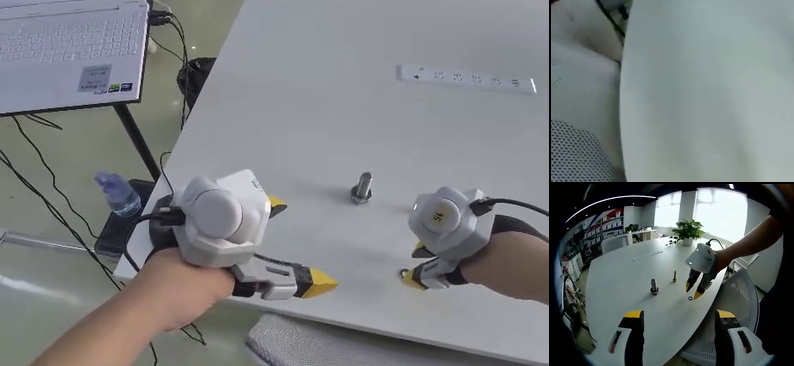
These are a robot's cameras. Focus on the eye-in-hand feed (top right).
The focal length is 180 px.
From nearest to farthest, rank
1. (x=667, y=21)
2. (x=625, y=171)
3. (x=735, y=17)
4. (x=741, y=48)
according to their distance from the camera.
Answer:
(x=625, y=171) → (x=741, y=48) → (x=735, y=17) → (x=667, y=21)

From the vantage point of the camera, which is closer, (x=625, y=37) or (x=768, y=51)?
(x=768, y=51)

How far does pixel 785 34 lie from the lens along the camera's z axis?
0.177 metres

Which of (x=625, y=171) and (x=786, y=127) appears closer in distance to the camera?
(x=786, y=127)

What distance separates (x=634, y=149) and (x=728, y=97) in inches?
4.08

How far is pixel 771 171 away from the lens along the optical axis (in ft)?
0.365

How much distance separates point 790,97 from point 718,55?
3.48 inches

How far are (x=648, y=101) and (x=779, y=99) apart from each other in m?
0.130

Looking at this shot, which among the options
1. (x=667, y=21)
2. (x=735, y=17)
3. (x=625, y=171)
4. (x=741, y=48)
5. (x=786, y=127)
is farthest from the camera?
(x=667, y=21)

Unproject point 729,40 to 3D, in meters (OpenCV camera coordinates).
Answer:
(0.062, -0.062, 0.194)

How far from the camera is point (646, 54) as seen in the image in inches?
8.91

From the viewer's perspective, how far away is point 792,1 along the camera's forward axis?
210 mm

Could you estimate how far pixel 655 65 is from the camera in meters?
0.209

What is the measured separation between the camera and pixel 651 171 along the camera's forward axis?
14.7cm

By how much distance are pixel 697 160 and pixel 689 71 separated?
92 millimetres

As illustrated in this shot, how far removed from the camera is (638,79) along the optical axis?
208mm

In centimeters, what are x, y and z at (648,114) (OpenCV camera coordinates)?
(-2.5, 2.3, 17.7)

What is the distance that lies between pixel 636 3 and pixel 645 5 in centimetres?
3.6

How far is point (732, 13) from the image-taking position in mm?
221

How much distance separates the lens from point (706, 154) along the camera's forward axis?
13.7 cm

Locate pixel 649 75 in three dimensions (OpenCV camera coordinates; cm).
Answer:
(-2.7, -1.8, 20.4)

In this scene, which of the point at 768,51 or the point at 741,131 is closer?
the point at 741,131

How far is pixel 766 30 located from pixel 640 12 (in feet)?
0.714
